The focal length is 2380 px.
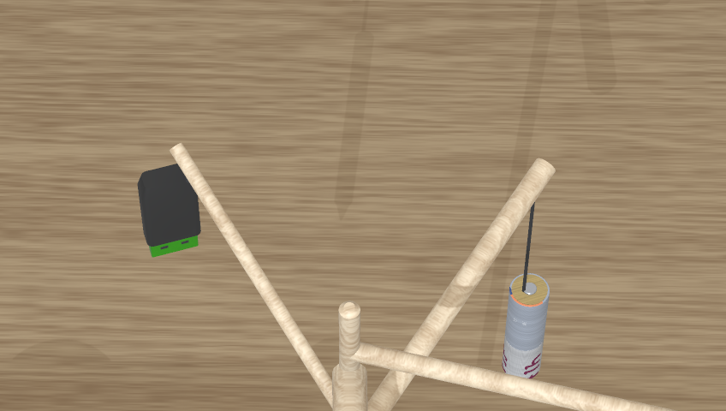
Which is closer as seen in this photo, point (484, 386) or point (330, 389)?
point (484, 386)

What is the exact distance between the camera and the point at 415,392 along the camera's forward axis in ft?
7.023

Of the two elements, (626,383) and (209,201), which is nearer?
(209,201)

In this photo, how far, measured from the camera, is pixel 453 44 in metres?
2.375

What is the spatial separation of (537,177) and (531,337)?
117 millimetres

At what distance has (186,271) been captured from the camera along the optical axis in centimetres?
221.5

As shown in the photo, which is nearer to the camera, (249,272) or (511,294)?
(249,272)

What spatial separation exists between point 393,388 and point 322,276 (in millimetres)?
1241

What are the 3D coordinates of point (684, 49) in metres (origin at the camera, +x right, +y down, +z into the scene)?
(0.321, -0.156, 2.372)

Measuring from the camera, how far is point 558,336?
7.138ft

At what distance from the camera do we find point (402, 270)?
2.217 meters

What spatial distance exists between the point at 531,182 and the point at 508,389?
13.8 cm

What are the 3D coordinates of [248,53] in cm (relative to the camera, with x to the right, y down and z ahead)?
(-11.4, -15.1, 236.7)

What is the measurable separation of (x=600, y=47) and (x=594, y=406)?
151.7 centimetres

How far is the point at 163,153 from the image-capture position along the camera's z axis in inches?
90.34

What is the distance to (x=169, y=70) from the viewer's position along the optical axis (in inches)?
92.67

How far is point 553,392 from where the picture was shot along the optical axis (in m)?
0.885
